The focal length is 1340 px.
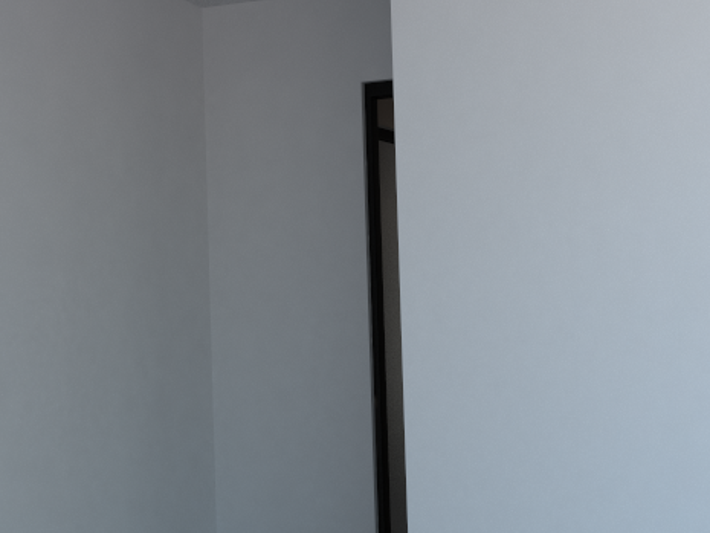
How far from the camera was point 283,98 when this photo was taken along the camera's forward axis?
20.1ft

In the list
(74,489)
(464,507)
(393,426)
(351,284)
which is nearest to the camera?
(464,507)

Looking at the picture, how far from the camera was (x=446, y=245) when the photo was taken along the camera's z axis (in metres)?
4.07

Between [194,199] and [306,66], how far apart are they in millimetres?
759

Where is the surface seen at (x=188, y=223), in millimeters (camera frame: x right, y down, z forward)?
(-701, -179, 6098)

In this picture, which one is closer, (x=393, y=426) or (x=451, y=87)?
(x=451, y=87)

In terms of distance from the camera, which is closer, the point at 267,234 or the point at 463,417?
the point at 463,417

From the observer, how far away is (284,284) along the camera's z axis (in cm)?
604

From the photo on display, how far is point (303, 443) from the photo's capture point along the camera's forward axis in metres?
5.94

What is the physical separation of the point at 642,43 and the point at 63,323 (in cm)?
258

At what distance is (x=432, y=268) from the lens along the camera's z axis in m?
4.10

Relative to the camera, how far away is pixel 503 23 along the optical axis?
4.01 meters

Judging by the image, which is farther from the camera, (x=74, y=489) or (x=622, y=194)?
(x=74, y=489)

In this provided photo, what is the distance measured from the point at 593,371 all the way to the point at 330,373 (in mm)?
2291

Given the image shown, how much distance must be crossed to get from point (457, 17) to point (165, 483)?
8.53 feet

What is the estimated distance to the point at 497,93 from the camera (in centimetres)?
400

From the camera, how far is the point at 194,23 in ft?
20.6

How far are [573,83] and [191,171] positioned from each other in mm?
2647

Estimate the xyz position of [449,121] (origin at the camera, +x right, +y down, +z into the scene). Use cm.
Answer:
(29, -44, 409)

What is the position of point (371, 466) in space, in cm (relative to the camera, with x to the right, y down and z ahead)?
(7, 85, 579)

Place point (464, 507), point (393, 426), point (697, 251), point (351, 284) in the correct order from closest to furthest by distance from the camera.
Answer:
point (697, 251) → point (464, 507) → point (351, 284) → point (393, 426)

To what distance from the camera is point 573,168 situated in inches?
151

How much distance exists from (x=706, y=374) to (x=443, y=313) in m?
0.86
